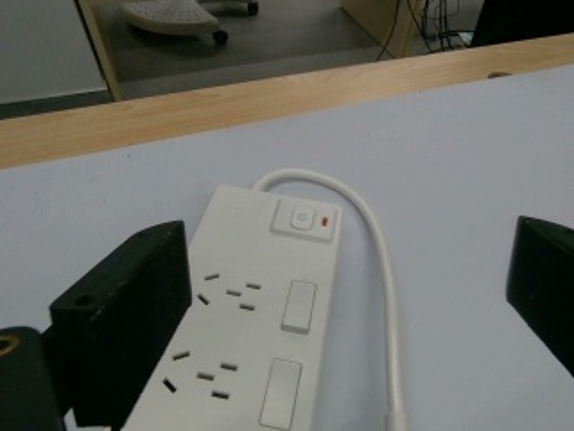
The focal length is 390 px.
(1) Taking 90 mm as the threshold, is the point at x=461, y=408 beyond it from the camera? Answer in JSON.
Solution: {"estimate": true}
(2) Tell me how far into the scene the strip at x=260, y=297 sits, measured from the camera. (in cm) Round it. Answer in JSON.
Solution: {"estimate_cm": 21}
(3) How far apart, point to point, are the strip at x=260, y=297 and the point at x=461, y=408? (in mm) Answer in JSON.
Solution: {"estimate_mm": 120}
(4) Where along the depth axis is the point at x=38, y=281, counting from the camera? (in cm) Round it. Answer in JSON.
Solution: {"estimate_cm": 24}
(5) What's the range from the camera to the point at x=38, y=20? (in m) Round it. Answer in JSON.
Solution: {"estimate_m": 1.14}
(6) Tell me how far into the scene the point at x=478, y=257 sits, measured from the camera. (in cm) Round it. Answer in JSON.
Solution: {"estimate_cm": 26}
